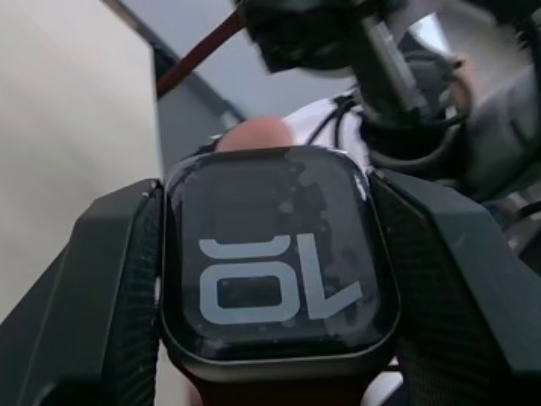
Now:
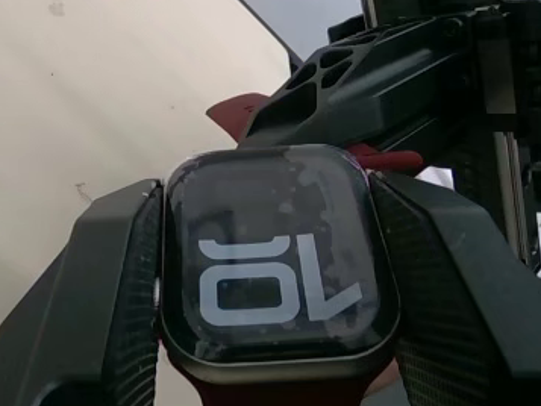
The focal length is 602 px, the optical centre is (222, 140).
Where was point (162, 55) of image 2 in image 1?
[14, 49]
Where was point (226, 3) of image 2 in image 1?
[88, 3]
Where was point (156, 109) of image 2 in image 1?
[5, 97]
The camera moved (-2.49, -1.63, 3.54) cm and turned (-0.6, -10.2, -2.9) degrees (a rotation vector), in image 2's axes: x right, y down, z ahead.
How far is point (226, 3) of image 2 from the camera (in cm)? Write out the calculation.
Match in image 1: (88, 3)
Lens distortion: small
With the camera's turn undone = (88, 3) rotated by (0.6, 10.2, 2.9) degrees = (204, -4)
Shift in x = 204 − 226 = -22 px
Pixels from centre = 204 − 222 = -18 px
Depth = (focal length × move right − pixels from centre × move ahead) / shift = (602 × (-2.49) − (-18) × 3.54) / (-22) = (-1498.98 − (-63.72)) / (-22) = -1435.26 / (-22) = 65.2 cm
